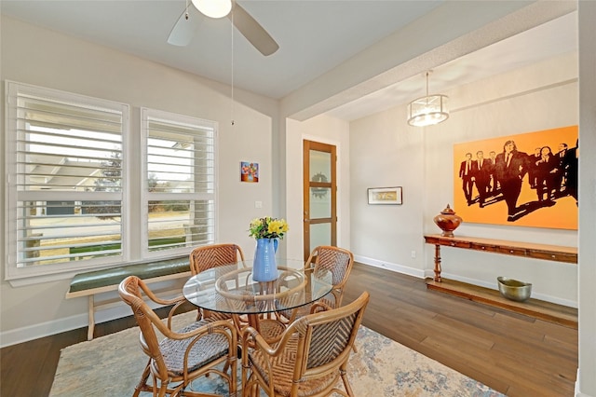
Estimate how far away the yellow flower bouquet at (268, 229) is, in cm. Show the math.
Edges: (248, 228), (288, 228)
Real span ≈ 31.1 cm
Span in pixels = 288 - 248 = 40 px
Focal length ≈ 240 px
Distance = focal length · real span / span in pixels = 240 · 31.1 / 40 = 186.6 cm
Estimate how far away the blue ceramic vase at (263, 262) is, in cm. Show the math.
Edges: (265, 238), (265, 282)
Real span ≈ 34.6 cm
Span in pixels = 282 - 238 = 44 px
Distance = focal length · real span / span in pixels = 240 · 34.6 / 44 = 188.7 cm
